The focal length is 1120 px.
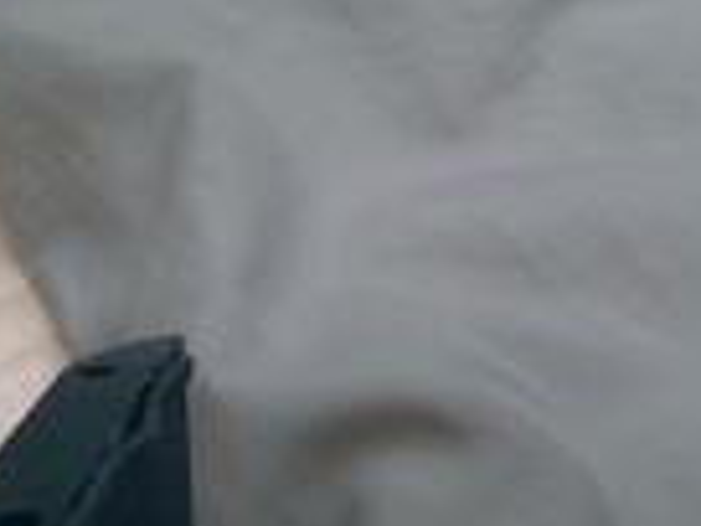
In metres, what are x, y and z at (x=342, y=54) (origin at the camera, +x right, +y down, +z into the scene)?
(-0.001, -0.032, 0.176)

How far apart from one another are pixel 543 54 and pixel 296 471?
0.327 ft

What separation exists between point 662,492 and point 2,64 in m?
0.110

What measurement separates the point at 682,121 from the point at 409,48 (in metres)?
0.044

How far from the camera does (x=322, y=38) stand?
177 mm

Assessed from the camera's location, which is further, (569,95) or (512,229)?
(569,95)

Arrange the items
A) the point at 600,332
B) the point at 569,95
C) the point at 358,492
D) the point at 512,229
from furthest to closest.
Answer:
the point at 569,95
the point at 512,229
the point at 600,332
the point at 358,492

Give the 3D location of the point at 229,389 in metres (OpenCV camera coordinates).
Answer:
(-0.012, 0.013, 0.114)

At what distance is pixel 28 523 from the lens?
0.072 m

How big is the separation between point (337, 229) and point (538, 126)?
0.134 feet

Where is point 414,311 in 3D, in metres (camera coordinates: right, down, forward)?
(0.008, 0.006, 0.134)

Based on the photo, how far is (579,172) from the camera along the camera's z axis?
0.165 m

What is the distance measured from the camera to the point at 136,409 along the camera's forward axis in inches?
3.43

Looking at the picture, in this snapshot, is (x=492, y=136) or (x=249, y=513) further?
(x=492, y=136)

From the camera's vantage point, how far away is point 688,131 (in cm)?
17.3

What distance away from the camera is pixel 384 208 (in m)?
0.158

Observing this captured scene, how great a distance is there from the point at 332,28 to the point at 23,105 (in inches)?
1.93

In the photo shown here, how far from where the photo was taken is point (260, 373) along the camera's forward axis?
0.380ft

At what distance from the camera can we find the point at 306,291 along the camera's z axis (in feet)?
0.451

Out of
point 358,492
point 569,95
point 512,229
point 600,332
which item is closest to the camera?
point 358,492

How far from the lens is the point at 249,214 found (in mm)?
148
